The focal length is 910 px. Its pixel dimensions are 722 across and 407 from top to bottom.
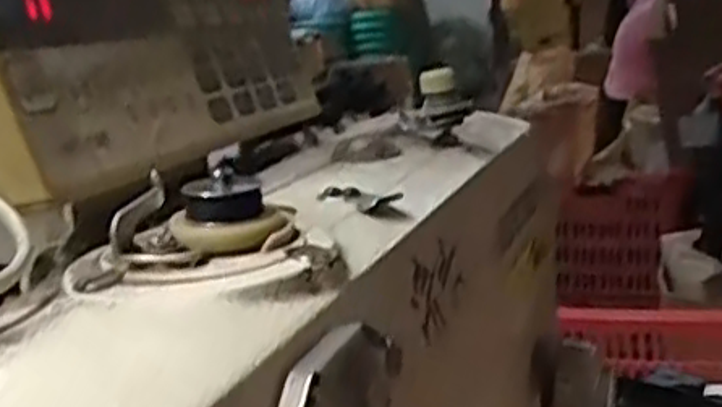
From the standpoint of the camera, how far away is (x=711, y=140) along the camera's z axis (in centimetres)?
211.3

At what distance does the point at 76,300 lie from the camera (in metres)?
0.206

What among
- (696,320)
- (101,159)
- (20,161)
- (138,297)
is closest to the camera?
(138,297)

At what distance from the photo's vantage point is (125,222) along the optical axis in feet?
0.716

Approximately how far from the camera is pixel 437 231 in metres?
0.291

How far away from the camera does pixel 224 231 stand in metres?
0.222

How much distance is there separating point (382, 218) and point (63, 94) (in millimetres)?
105

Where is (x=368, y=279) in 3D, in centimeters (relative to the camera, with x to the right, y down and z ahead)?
(0.2, 2.0, 23.5)

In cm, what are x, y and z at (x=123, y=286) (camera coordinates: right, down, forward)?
(-5.4, 1.9, 21.0)

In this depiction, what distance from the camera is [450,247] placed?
0.974 ft

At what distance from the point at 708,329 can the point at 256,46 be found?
73.1 cm

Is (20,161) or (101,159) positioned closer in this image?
(20,161)

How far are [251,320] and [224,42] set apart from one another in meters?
0.207

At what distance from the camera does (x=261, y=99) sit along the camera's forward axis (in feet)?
1.301

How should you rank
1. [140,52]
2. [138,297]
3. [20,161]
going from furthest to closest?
[140,52] → [20,161] → [138,297]

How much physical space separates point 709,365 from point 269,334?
90.8 cm

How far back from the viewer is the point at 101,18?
0.307m

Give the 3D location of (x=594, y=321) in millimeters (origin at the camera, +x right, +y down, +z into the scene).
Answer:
(259, 131, 1000)

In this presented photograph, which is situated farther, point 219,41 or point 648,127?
point 648,127

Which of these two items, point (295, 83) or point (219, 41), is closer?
point (219, 41)

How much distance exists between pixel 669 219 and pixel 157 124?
1856 millimetres

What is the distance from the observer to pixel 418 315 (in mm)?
260

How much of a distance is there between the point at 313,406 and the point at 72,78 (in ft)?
0.500
